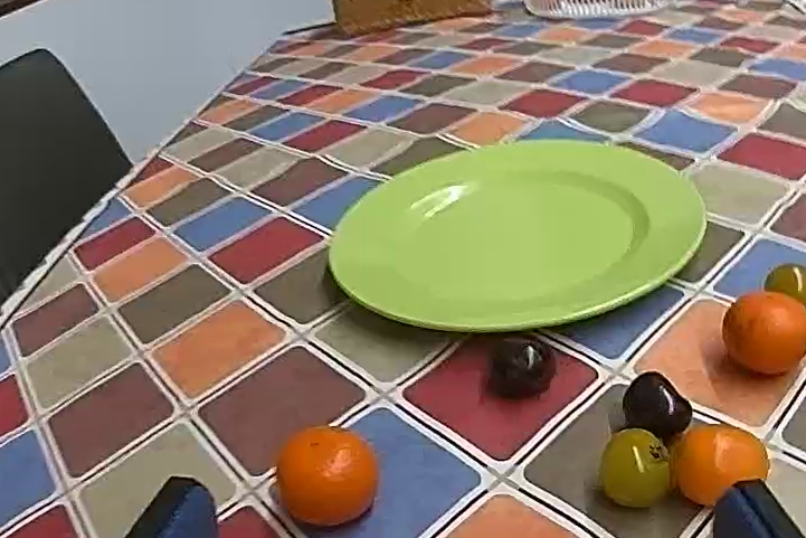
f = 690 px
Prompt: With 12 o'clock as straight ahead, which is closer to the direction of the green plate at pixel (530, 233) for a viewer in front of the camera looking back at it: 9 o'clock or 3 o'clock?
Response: 9 o'clock

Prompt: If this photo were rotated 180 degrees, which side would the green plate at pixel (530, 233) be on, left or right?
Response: left

